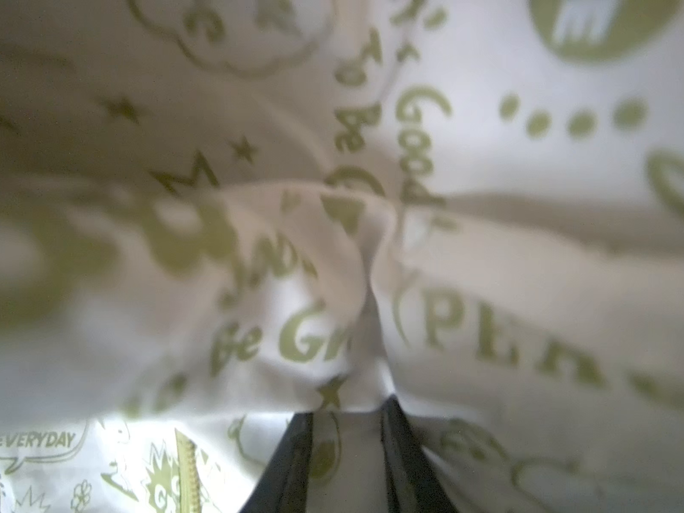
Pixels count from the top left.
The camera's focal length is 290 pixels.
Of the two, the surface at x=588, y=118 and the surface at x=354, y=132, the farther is the surface at x=354, y=132.
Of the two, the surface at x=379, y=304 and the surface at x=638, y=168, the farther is the surface at x=379, y=304.
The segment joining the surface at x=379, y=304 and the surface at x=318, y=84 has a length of 2.2 inches.
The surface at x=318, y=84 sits 2.9 inches from the camera.
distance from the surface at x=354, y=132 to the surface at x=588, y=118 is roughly 2.0 inches
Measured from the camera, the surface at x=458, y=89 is 2.5 inches away.
